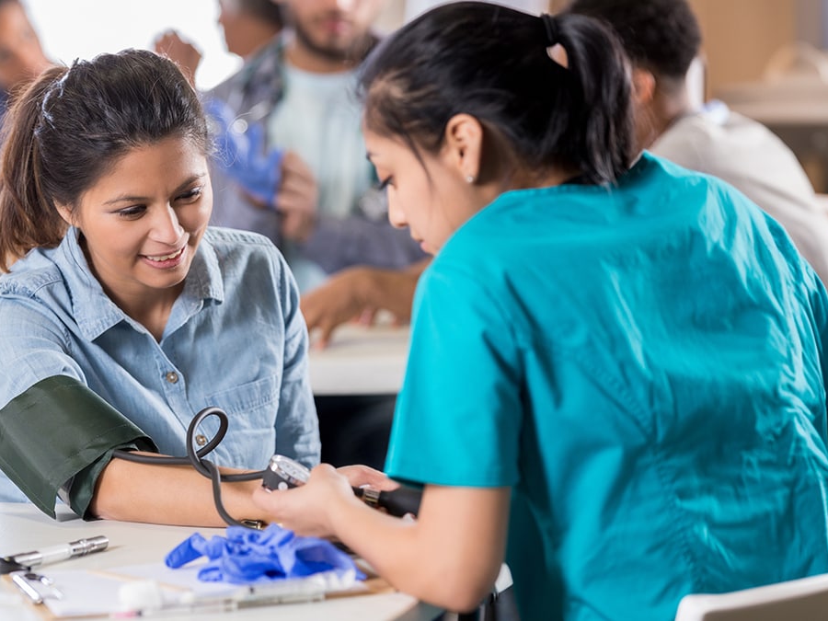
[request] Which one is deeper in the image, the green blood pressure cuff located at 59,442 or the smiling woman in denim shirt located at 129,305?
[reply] the smiling woman in denim shirt
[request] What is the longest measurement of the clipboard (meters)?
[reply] 0.32 m
